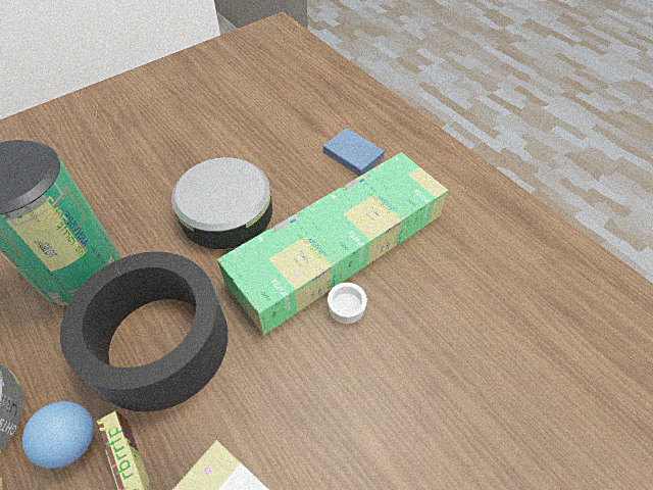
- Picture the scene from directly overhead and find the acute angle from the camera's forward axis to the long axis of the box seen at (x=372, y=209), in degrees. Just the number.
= 52
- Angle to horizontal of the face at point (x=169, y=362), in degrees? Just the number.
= 0
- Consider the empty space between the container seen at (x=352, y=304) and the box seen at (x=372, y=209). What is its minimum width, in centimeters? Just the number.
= 0.5
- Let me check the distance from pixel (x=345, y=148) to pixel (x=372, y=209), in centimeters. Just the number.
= 10.6
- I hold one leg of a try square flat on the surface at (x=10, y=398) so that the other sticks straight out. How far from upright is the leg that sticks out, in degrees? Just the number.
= 90
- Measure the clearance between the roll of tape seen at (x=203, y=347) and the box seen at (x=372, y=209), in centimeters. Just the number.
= 1.5
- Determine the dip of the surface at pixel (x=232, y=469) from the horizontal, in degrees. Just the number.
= 0
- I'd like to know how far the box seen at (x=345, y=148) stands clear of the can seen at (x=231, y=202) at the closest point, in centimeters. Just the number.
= 7.8
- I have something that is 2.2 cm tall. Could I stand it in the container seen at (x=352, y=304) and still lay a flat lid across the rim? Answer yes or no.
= no
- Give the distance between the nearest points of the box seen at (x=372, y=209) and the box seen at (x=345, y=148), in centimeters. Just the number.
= 2.3
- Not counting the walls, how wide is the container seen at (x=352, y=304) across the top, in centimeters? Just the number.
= 2.4
